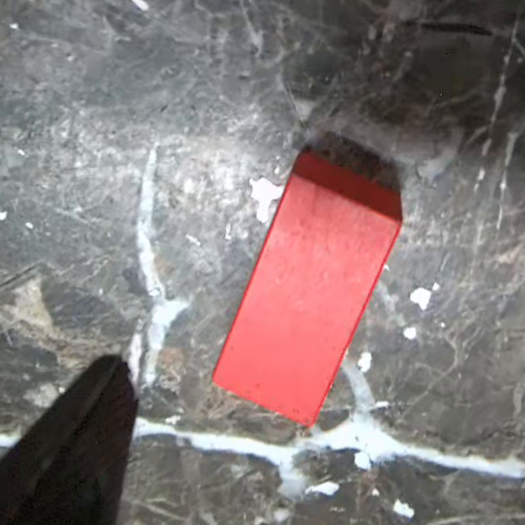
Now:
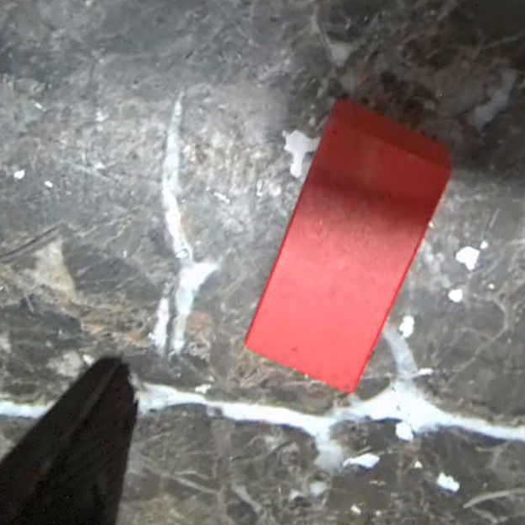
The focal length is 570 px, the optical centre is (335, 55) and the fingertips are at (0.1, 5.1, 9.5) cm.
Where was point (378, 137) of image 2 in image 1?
[338, 186]
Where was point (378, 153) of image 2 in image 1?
[338, 201]
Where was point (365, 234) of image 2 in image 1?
[325, 276]
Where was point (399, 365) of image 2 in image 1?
[358, 398]
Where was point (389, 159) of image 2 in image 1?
[348, 206]
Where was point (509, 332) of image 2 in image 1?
[459, 368]
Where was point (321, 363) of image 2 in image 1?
[282, 397]
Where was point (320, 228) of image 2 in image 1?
[283, 270]
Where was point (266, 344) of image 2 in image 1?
[231, 379]
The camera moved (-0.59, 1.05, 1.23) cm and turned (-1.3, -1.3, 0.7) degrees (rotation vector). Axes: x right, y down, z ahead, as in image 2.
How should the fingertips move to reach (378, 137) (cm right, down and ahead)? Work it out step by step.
In image 1: (338, 186)
Lens distortion: small, but non-square pixels can throw off triangulation
Estimated depth ≈ 12.5 cm
Right of the camera = (x - centre x) * depth / focal length = (378 - 335) * 12.5 / 570 = 0.9 cm
Down from the camera = (y - centre y) * depth / focal length = (137 - 55) * 12.5 / 570 = 1.8 cm
From the fingertips = (right, down, depth) - fingertips = (0.9, 1.8, 12.5) - (0.1, 5.1, 9.5) = (0.8, -3.3, 3.0) cm
Between the fingers? no
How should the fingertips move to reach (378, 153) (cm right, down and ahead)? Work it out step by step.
In image 1: (338, 201)
Lens distortion: small, but non-square pixels can throw off triangulation
Estimated depth ≈ 12.5 cm
Right of the camera ≈ 0.9 cm
Down from the camera ≈ 2.0 cm
From the fingertips = (right, down, depth) - fingertips = (0.9, 2.0, 12.5) - (0.1, 5.1, 9.5) = (0.8, -3.1, 3.0) cm
Between the fingers? no
